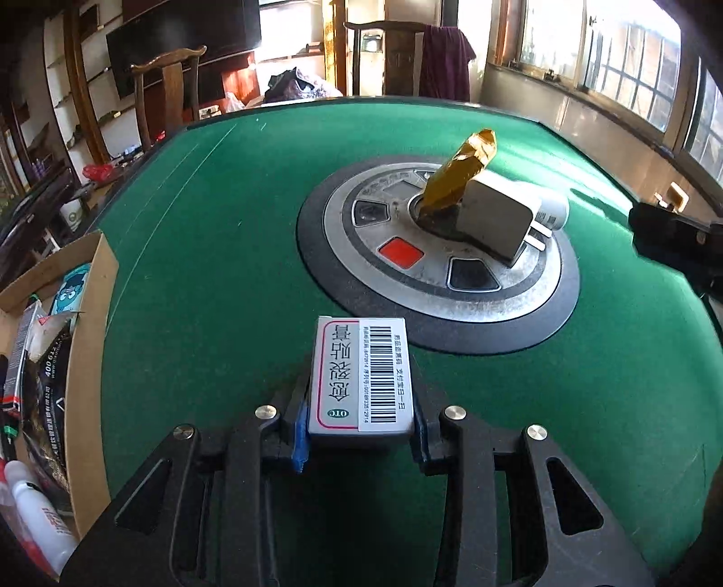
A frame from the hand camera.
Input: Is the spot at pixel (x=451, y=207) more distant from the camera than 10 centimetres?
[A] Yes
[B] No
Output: [A]
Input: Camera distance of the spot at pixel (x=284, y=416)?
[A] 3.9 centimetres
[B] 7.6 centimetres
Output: [B]
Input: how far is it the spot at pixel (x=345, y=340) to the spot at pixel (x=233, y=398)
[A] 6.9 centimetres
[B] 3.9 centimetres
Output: [A]
